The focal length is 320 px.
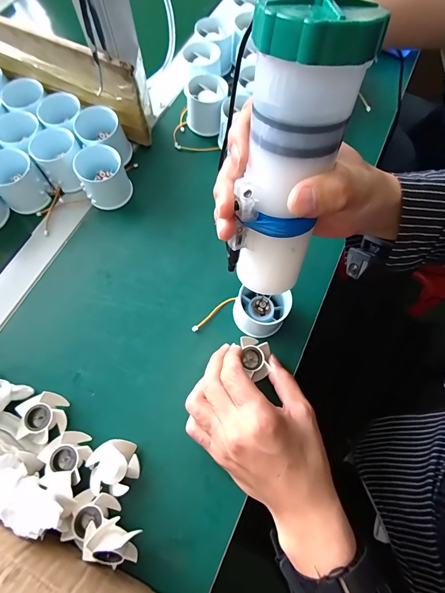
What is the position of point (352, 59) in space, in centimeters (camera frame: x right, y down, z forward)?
(5.6, -10.1, 13.2)

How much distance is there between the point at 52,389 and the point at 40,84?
14.71 inches

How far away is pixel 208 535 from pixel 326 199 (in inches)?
11.55

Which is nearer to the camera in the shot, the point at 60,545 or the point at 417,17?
the point at 60,545

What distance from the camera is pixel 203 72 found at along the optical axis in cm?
41.4

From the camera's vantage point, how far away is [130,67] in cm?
32.6

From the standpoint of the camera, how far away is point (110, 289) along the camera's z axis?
0.355m

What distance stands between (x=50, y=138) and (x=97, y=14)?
139mm

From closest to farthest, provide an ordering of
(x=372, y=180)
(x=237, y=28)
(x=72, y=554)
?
(x=372, y=180)
(x=72, y=554)
(x=237, y=28)

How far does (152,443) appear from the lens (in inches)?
12.15

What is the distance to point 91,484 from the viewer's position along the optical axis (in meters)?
0.287

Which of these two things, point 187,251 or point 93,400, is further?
point 187,251

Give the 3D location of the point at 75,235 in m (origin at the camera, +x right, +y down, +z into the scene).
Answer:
(-0.176, -0.074, 0.383)

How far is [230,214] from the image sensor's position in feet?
0.672

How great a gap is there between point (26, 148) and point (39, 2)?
478mm

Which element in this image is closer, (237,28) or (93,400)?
(93,400)

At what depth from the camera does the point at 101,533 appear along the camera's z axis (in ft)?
0.855

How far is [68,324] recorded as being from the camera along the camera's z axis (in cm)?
34.7

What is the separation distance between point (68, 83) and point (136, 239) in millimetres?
209

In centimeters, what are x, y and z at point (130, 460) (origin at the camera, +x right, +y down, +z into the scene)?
(-8.1, 14.5, 29.1)

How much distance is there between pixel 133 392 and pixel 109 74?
0.342 meters

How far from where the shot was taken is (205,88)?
0.413 meters

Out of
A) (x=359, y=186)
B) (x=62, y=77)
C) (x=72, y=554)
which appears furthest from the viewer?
(x=62, y=77)
